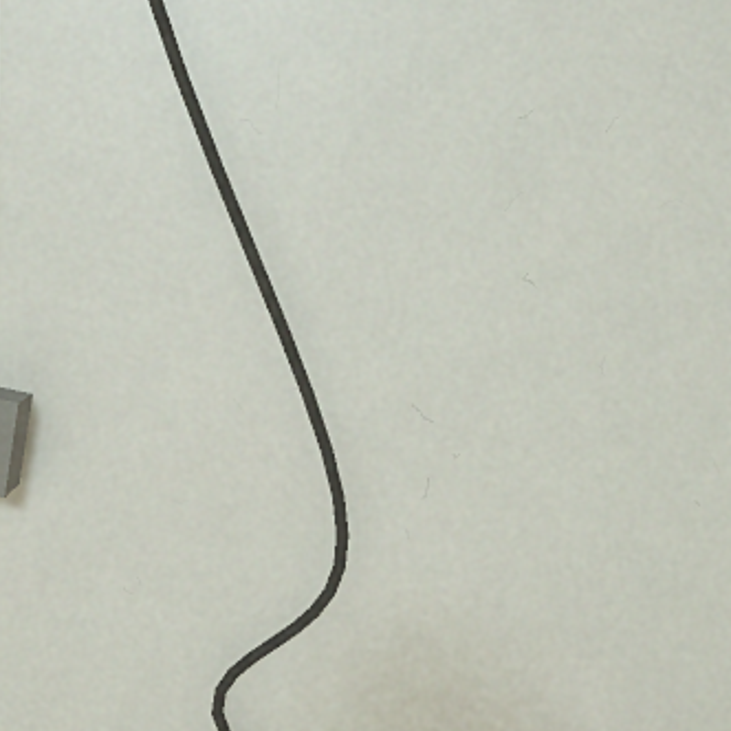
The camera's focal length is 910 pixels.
<question>Estimate depth: the spot at 89,694. Measure in centimeters. No need to be exact. Number only.</question>
<answer>38</answer>
<question>Tell me how far it is between the spot at 573,586 and the spot at 718,388. Measure in centimeters. No need to be exact. Number only.</question>
<answer>10</answer>
<question>Estimate the distance between the camera and the spot at 718,388. Measure in centimeters. No need to be exact. Number only.</question>
<answer>38</answer>
<question>Tell me how far it is between the spot at 485,186 and the spot at 221,375. Measure in centimeters. No need to be exact. Number only.</question>
<answer>13</answer>
<question>Checking: how far is the spot at 148,62 from my camera right now (centimeters)? No need to be exact. Number only.</question>
<answer>34</answer>
<question>How far off is the spot at 243,153 from the spot at 148,62 (centimeters)? No need to be exact. Number only.</question>
<answer>5</answer>
